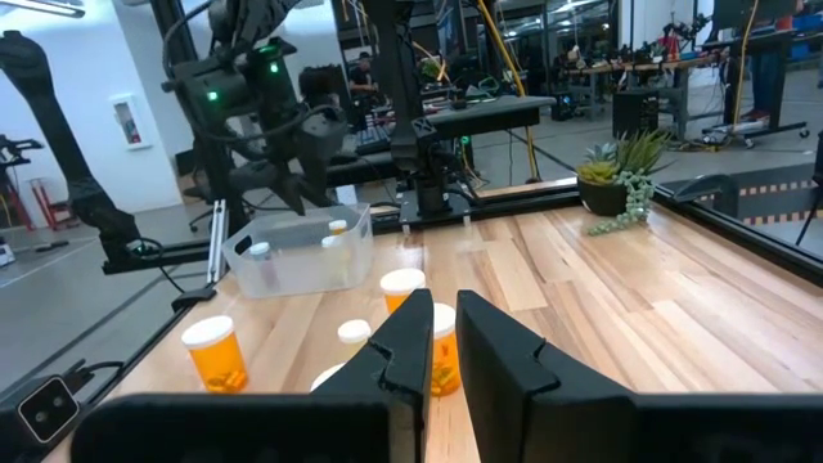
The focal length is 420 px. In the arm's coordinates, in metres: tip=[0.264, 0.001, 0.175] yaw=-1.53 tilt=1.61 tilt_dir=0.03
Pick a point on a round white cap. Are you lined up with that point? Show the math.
Round white cap: pixel (444, 313)
Going straight down, the gripper lands: below the image
Error right in the image ≈ 0.001 m
Error up in the image ≈ 0.214 m
Image right, in the arm's axes = (cos(yaw), sin(yaw)) = (cos(-1.53), sin(-1.53)) = (0.041, -0.999)
Image up, in the arm's axes = (-sin(yaw), cos(yaw)) = (0.999, 0.041)
Move = error right × image right + error up × image up = 0.001 × (0.041, -0.999) + 0.214 × (0.999, 0.041) = (0.214, 0.008) m
Goal = tip + move = (0.264, 0.001) + (0.214, 0.008) = (0.478, 0.009) m
Distance to move = √(0.214² + 0.008²) = 0.214 m
Lined up (within 0.02 m)? 0.214 ≥ 0.02, so no
